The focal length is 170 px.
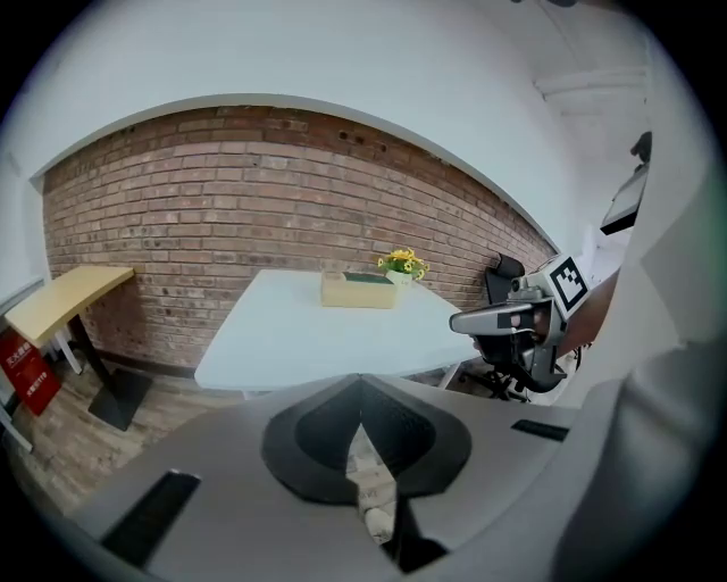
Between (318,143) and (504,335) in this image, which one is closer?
(504,335)

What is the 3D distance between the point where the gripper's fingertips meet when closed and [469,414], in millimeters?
68

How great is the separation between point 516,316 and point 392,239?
0.746m

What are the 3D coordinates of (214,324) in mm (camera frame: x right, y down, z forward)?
(-754, 167, 715)

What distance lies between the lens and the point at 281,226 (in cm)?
66.6

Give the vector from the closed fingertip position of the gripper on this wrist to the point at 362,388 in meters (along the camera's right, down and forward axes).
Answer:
(-0.007, 0.011, -0.004)

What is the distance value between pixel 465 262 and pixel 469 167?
0.601 meters

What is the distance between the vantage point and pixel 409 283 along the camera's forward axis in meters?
0.771

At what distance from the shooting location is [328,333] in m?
0.380

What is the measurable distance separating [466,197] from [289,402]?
1.232 meters

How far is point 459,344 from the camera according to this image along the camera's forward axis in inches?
16.31

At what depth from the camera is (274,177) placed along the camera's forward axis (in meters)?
0.581

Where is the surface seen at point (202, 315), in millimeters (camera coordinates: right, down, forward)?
(-797, 118, 679)

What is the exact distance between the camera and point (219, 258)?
623 millimetres

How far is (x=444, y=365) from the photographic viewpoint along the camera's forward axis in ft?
1.141

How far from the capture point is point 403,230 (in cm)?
84.3

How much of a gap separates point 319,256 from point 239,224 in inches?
14.93

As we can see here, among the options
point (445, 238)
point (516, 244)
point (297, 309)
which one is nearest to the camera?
point (297, 309)

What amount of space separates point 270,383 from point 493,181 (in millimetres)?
1286

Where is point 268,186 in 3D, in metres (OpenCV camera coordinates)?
(-0.378, -0.430, 0.588)

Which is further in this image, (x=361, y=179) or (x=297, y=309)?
(x=361, y=179)

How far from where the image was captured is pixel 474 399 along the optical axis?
2.39 inches

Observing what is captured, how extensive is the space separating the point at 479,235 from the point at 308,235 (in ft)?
3.647

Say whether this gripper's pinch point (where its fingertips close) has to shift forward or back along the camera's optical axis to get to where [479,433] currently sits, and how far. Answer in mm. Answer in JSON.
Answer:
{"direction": "back", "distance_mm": 69}

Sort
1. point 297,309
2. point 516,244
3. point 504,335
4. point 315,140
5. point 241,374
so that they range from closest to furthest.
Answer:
point 504,335, point 241,374, point 297,309, point 315,140, point 516,244

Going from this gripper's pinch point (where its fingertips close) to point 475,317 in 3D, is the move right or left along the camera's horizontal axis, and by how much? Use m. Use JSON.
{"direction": "right", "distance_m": 0.132}

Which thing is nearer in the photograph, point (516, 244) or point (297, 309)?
point (297, 309)
